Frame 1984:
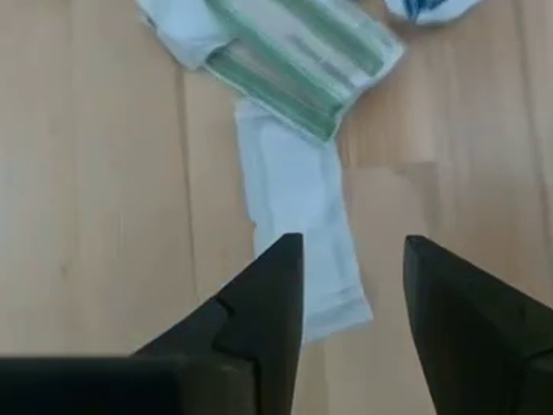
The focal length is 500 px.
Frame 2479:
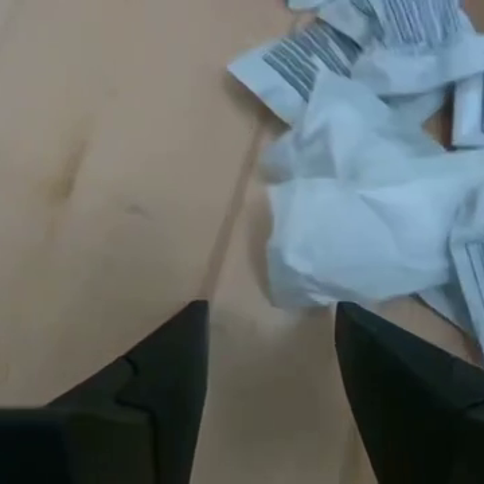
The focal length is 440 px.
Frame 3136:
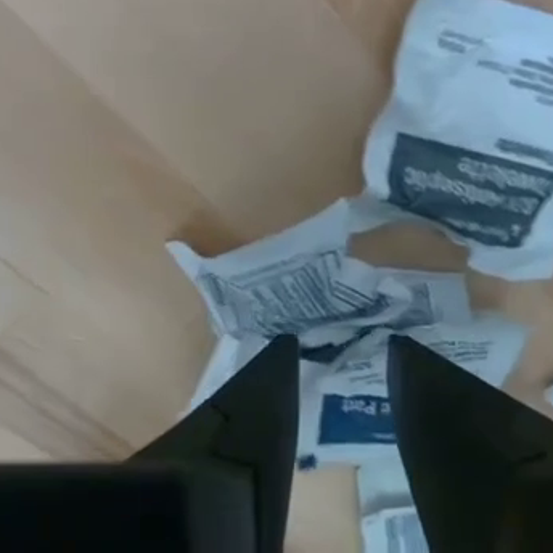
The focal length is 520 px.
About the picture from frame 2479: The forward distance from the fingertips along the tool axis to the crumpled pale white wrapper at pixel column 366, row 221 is 9 mm.
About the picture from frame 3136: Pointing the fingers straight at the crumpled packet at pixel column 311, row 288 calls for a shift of 7 mm left and 15 mm up.
